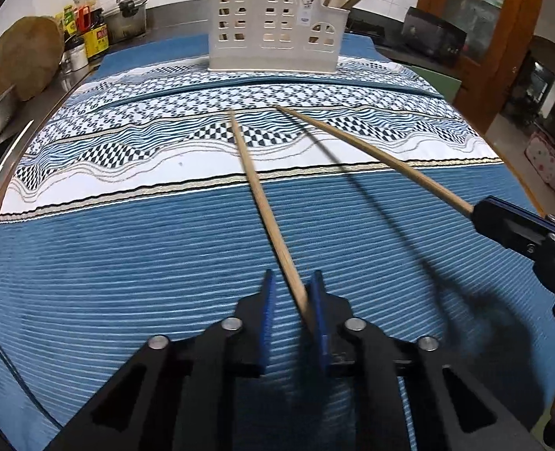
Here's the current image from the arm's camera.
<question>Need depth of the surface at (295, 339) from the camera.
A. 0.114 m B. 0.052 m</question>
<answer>A</answer>
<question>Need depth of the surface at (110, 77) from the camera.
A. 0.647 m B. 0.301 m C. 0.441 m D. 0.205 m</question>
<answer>B</answer>
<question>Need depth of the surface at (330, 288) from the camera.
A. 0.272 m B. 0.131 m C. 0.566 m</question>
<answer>B</answer>
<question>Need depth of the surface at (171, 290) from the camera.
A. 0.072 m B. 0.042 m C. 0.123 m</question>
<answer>C</answer>
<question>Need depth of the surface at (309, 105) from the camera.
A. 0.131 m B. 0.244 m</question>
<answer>B</answer>
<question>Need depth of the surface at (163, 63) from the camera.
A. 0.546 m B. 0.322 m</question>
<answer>B</answer>
